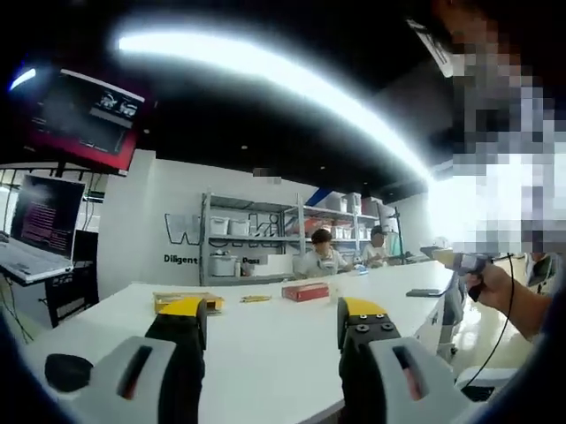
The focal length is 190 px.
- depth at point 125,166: 1.4 ft
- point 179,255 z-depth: 8.1 ft
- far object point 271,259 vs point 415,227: point 415,227
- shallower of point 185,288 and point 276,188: point 185,288
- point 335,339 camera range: 1.1 ft
